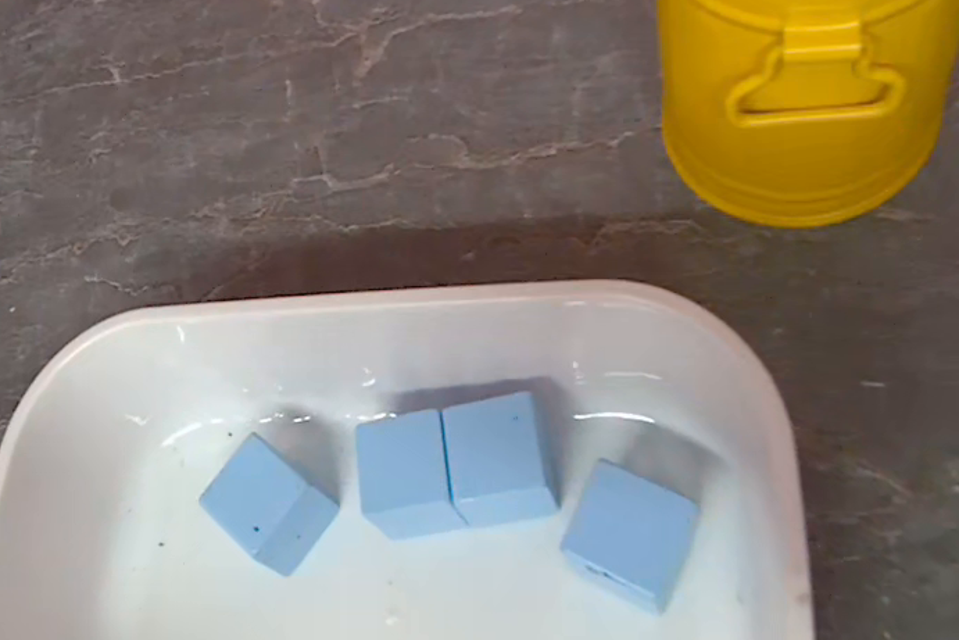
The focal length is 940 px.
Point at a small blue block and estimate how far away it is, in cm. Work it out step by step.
Pixel: (260, 499)
Endpoints: (223, 469), (312, 544)
Size in the image = √((312 - 223)² + (544 - 469)²) = 116 px
Actual size ≈ 3.9 cm
Distance from the camera = focal length · actual size / size in the image = 940 · 3.9 / 116 = 31.6 cm
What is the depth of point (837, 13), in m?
0.232
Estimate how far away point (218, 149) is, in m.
0.427
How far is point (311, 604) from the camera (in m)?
0.322
